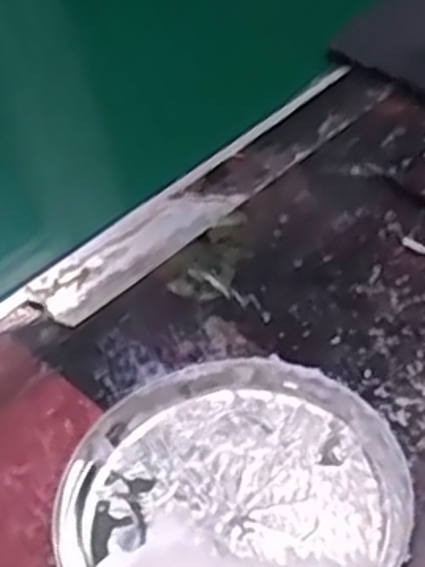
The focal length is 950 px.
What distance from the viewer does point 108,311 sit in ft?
1.42

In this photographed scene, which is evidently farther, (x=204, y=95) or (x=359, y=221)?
(x=204, y=95)

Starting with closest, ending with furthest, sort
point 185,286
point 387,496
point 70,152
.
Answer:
point 387,496 < point 185,286 < point 70,152

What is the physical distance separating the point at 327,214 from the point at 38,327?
0.474 feet

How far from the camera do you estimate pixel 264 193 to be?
18.62 inches

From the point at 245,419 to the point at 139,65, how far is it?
706 mm

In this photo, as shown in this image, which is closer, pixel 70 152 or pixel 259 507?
pixel 259 507

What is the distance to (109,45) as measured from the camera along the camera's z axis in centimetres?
101.0

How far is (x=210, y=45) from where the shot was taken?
100.7 cm

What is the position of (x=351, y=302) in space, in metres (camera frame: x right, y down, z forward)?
(0.061, 0.008, 0.418)

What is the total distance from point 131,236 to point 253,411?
12.2 cm

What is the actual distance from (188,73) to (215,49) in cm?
3.9

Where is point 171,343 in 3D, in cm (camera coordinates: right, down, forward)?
(-1.8, 2.6, 41.4)

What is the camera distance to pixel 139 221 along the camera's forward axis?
0.47 m

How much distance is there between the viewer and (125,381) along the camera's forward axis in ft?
1.32

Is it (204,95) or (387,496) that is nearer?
(387,496)

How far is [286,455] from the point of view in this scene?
1.202 ft

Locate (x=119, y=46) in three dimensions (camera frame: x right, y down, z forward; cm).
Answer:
(-9.2, -23.8, 101.2)

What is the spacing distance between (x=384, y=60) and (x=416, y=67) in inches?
0.77

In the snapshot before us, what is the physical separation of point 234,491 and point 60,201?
72.1cm

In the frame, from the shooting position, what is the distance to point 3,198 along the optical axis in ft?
3.22

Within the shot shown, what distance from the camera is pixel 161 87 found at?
1036 mm

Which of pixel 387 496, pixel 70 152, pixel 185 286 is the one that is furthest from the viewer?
pixel 70 152
